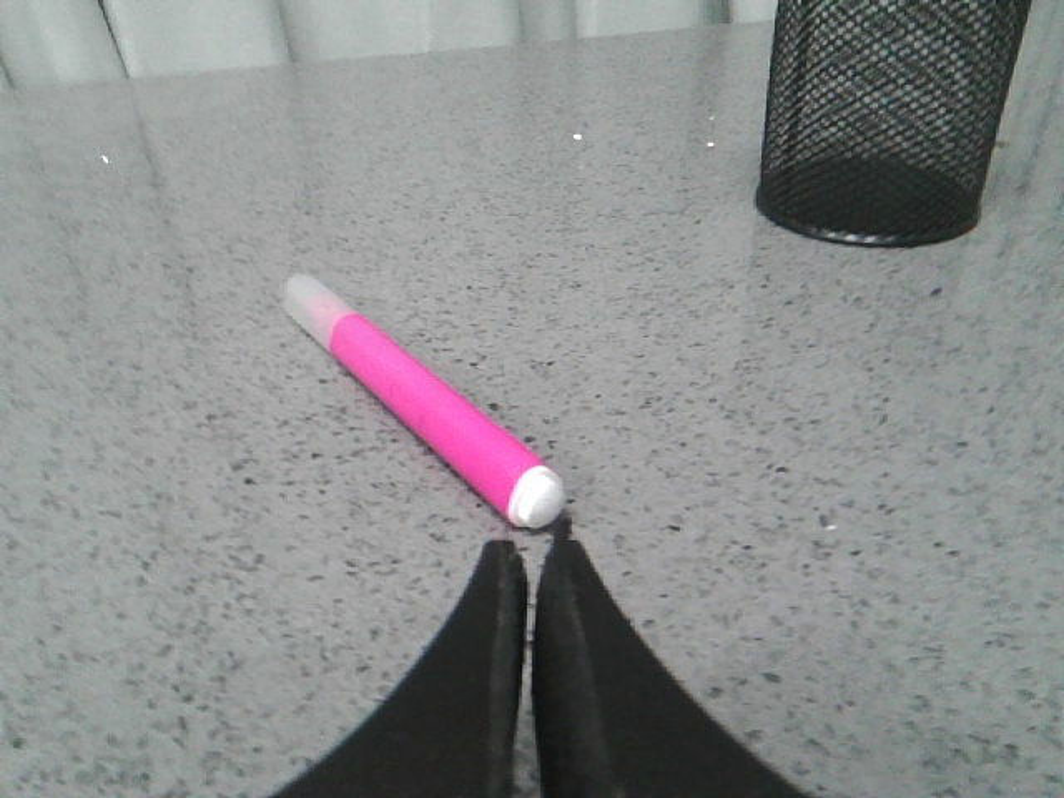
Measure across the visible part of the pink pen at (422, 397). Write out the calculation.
Actual size ~ 1.5 cm
Endpoints: (403, 419), (441, 378)
Apparent size = sqrt((441 - 403)**2 + (419 - 378)**2) = 56 px
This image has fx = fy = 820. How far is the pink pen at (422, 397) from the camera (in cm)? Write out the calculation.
Distance from the camera = focal length * actual size / apparent size = 820 * 1.5 / 56 = 22.0 cm
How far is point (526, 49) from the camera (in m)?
0.551
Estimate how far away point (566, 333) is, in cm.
25.7
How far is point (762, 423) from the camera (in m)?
0.214
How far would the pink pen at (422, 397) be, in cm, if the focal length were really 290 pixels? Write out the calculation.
Distance from the camera = focal length * actual size / apparent size = 290 * 1.5 / 56 = 7.8 cm
